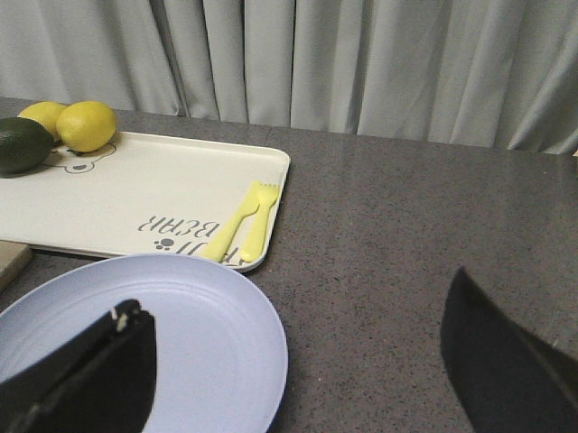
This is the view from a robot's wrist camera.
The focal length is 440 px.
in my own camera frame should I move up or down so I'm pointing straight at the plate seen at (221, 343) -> down
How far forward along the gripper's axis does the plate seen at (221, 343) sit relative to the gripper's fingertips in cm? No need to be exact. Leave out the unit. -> 20
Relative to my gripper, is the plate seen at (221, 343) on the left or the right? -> left
